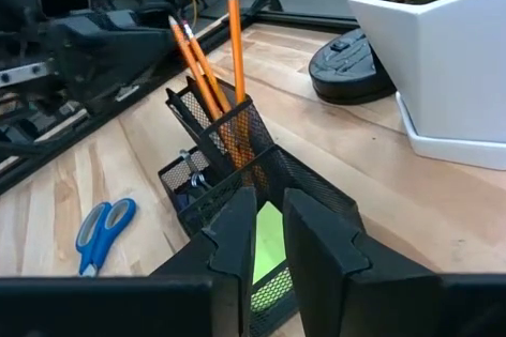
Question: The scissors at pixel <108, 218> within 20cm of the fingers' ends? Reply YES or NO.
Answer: NO

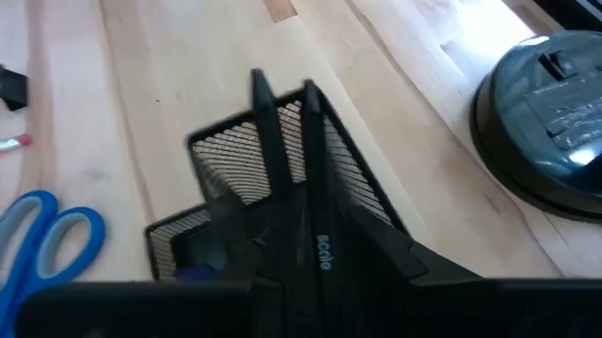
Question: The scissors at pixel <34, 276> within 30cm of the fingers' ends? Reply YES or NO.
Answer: YES

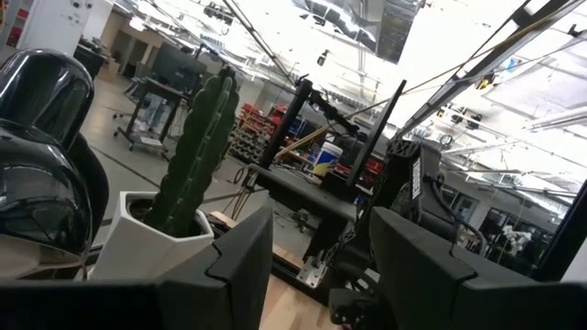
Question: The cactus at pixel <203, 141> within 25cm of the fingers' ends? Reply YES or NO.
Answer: NO

